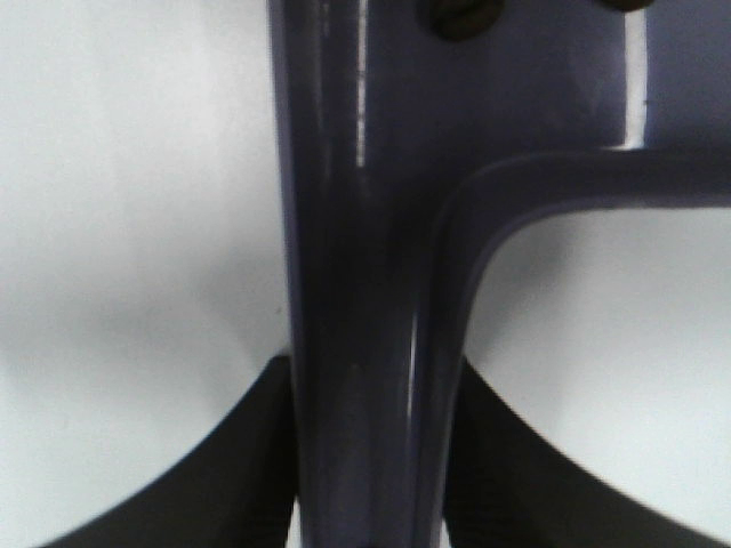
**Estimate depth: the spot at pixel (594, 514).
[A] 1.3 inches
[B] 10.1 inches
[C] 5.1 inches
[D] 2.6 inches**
D

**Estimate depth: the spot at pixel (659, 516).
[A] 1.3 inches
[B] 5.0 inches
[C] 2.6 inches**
C

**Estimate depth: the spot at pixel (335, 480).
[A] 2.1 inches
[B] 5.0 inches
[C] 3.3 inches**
B

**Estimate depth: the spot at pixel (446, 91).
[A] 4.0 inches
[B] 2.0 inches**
A

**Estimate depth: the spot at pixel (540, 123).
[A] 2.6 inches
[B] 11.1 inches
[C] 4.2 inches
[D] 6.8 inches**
C

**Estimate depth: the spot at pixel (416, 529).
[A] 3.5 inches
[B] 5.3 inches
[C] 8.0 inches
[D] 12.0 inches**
B

